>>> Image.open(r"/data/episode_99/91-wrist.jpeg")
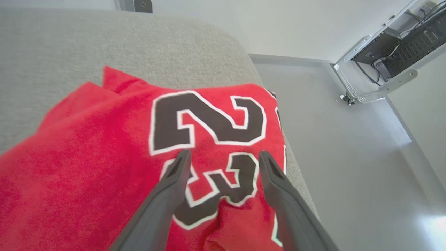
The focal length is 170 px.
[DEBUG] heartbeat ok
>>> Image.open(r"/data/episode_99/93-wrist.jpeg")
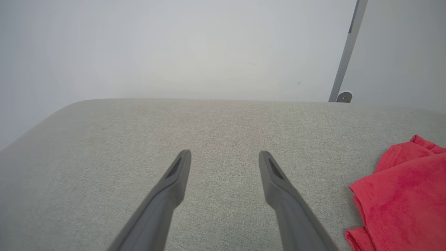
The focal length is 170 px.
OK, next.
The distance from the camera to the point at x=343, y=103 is 35.9 cm.
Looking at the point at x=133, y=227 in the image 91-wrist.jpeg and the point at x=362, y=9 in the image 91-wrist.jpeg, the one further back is the point at x=362, y=9 in the image 91-wrist.jpeg.
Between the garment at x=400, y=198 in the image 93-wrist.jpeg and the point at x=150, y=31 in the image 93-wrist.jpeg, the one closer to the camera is the garment at x=400, y=198 in the image 93-wrist.jpeg.
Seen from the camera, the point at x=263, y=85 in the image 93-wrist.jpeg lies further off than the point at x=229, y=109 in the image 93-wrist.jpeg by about 19.4 cm.
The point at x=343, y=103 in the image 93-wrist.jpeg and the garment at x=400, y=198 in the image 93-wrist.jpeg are 24.2 cm apart.
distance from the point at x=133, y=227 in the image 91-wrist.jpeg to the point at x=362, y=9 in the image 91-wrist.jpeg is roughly 90.7 cm
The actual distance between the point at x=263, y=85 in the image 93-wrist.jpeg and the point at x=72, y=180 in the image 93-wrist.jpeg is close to 55.5 cm.
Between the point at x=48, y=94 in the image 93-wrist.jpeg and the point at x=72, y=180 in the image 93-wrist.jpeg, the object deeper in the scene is the point at x=48, y=94 in the image 93-wrist.jpeg.
